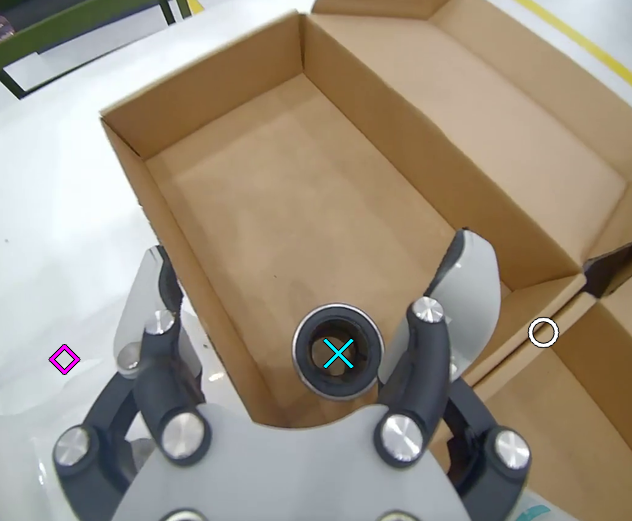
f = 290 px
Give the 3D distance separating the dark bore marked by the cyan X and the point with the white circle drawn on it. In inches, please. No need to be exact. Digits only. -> 5
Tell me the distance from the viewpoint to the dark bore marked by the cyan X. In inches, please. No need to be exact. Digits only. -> 9
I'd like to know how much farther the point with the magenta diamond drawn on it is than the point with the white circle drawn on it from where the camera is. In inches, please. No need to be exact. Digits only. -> 3
